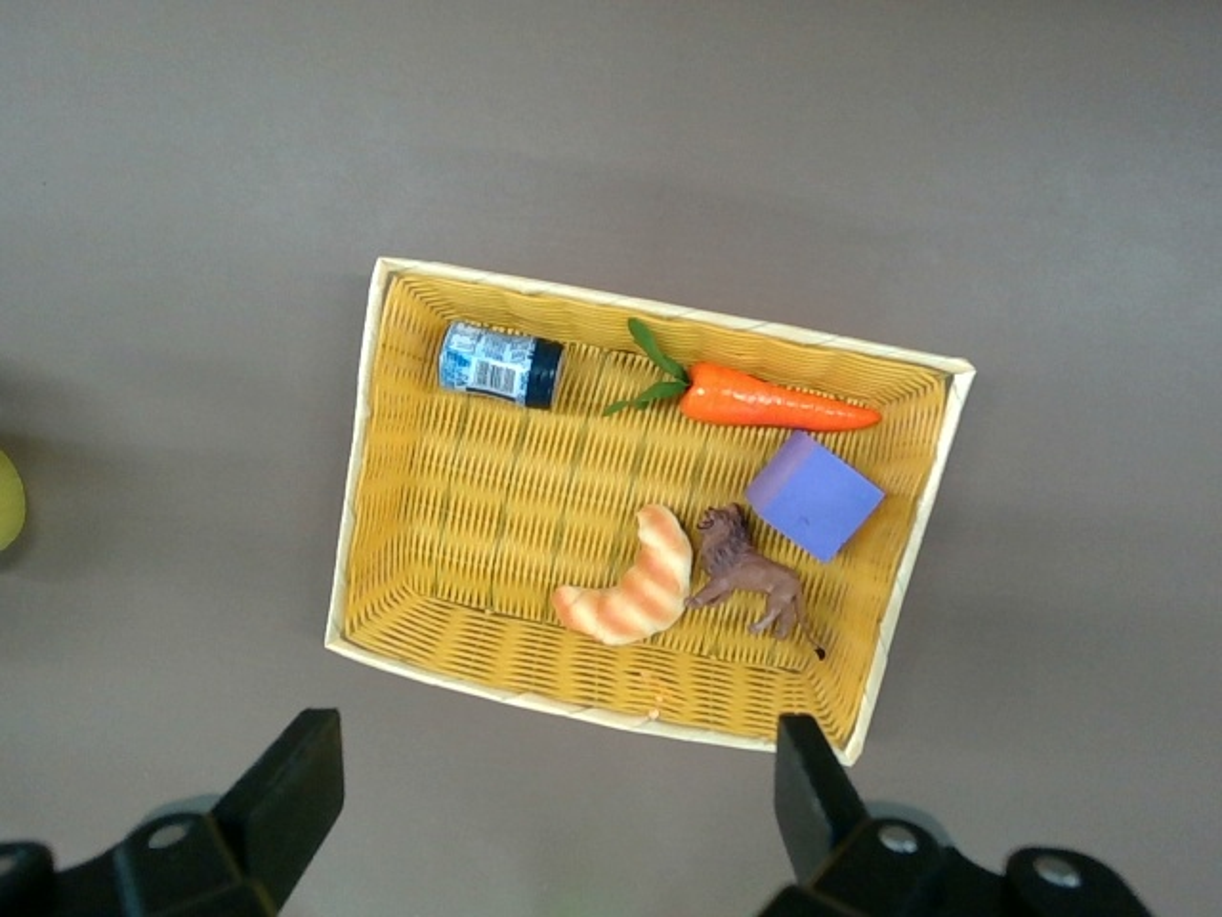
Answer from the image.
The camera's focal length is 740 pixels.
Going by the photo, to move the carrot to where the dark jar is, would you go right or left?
left
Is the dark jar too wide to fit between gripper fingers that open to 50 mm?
no
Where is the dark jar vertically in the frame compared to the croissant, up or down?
up
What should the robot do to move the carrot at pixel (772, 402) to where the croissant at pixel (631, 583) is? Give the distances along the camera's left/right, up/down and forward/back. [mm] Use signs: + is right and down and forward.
-86, 113, 17
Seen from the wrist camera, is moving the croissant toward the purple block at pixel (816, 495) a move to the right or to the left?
right
